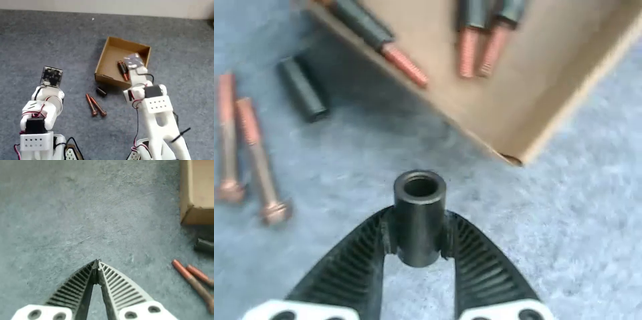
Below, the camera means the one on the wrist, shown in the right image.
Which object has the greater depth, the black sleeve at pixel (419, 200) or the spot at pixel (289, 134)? The spot at pixel (289, 134).
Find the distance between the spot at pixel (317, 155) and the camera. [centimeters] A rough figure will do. Approximately 18cm.
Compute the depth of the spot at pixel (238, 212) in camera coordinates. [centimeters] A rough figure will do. Approximately 19cm.
